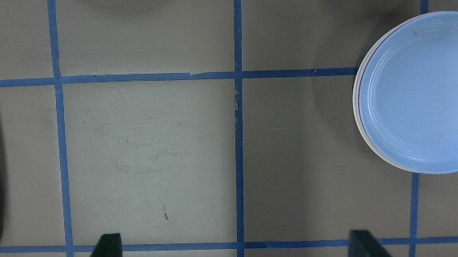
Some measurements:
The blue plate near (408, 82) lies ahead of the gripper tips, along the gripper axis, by 33 cm.
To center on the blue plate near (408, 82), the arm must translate right.
